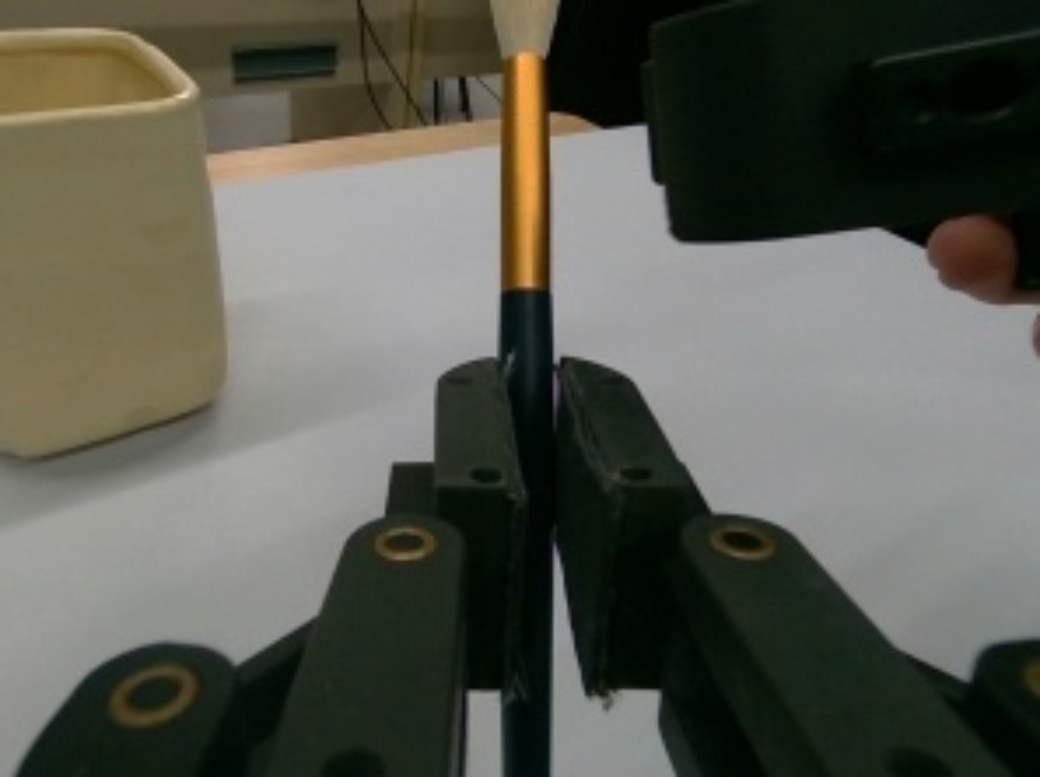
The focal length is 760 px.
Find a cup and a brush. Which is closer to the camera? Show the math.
Cup: at (26, 127), depth ≈ 17.9 cm
Brush: at (530, 5), depth ≈ 9.6 cm
Comparison: 9.6 < 17.9
Closer: brush
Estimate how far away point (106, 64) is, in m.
0.25
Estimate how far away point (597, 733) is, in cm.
18.5
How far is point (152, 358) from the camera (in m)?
0.23
